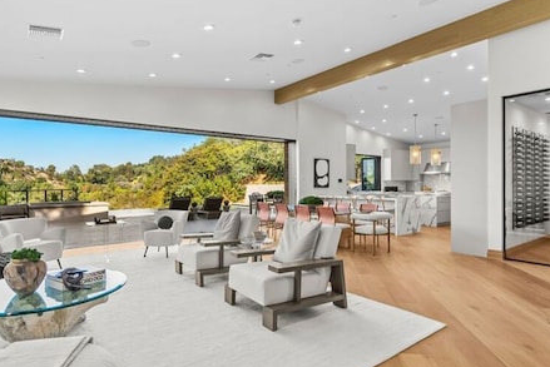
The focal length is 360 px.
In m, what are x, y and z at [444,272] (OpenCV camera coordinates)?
(2.32, 1.22, 4.94)

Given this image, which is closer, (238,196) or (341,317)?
(341,317)

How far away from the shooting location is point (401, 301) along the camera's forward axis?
12.4 feet

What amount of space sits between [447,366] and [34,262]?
304 cm

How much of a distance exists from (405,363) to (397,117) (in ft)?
34.1

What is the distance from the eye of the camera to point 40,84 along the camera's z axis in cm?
653

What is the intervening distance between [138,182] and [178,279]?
878 centimetres

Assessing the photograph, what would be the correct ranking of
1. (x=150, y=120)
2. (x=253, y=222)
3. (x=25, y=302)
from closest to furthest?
(x=25, y=302), (x=253, y=222), (x=150, y=120)

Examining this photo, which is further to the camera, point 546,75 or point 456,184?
point 456,184

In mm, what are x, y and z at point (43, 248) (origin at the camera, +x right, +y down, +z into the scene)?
(-3084, 866, 4789)

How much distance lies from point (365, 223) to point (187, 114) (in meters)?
4.79

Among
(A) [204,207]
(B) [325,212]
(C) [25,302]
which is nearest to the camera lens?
(C) [25,302]

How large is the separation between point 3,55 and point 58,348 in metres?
5.62

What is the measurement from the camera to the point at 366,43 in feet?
21.0

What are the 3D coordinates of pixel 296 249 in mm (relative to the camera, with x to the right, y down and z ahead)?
(206, 642, 3486)

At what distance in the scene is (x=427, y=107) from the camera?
34.2 feet

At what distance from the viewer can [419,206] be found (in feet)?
29.6

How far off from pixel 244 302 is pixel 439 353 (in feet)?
6.15

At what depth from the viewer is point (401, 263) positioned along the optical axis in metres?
5.51

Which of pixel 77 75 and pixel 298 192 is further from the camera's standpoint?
pixel 298 192

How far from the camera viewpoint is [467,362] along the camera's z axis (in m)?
2.51

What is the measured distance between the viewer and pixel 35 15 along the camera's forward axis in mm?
4152

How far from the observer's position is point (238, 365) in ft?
8.14
